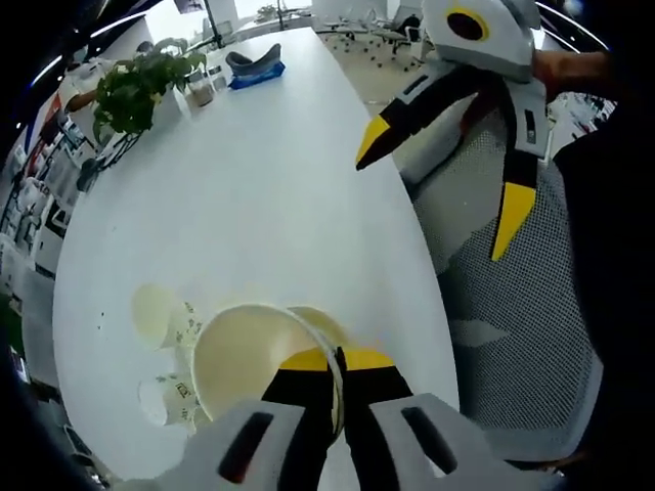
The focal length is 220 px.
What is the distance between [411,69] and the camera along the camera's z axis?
6.830 ft

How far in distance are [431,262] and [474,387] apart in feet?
0.600

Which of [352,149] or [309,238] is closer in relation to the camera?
[309,238]

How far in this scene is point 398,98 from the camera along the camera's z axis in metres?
0.141

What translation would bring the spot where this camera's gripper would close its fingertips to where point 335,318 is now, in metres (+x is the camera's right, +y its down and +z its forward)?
(0.005, 0.032, 0.106)

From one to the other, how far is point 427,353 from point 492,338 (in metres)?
0.083

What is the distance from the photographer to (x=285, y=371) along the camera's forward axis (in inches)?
3.19

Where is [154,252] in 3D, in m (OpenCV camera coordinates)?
(-0.302, 0.013, 0.272)

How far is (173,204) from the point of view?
30.9 centimetres

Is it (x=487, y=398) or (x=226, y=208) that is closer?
(x=487, y=398)

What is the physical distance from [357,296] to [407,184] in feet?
0.618

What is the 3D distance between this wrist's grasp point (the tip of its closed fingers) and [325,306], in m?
0.114

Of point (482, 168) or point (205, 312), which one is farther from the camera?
point (205, 312)

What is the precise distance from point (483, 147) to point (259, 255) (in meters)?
0.314

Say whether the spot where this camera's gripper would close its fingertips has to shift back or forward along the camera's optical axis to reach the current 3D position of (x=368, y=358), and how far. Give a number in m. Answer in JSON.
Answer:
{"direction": "back", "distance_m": 0.034}

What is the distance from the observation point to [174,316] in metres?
0.165

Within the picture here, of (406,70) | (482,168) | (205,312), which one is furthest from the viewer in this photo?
(406,70)

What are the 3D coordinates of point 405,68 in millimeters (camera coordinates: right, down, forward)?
(986, -2406, 2090)

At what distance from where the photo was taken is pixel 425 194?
29.5cm

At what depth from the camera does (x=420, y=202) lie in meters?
0.306

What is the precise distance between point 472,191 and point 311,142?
267 mm

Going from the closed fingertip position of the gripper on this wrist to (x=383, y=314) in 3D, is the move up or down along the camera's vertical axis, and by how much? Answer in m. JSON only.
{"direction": "down", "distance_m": 0.028}

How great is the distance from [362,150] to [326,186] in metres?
0.139

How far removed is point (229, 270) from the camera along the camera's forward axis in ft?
0.842

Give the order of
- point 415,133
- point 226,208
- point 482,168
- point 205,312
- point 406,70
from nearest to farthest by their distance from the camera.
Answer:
1. point 415,133
2. point 482,168
3. point 205,312
4. point 226,208
5. point 406,70

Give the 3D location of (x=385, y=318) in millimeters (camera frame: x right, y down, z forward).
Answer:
(58, 83, 228)

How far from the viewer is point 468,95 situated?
131 mm
